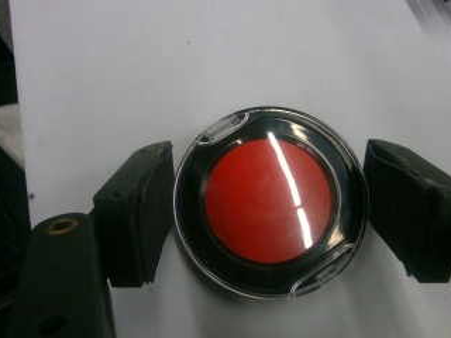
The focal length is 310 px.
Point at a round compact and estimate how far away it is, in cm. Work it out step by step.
Pixel: (269, 188)
Edge pixels: (175, 202), (367, 202)
Span in the image = 367 - 175 = 192 px
Actual span: about 5.4 cm
Distance = focal length * actual span / span in the image = 310 * 5.4 / 192 = 8.7 cm
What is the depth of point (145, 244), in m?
0.069
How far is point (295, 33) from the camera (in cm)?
12.4
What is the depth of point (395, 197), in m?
0.076
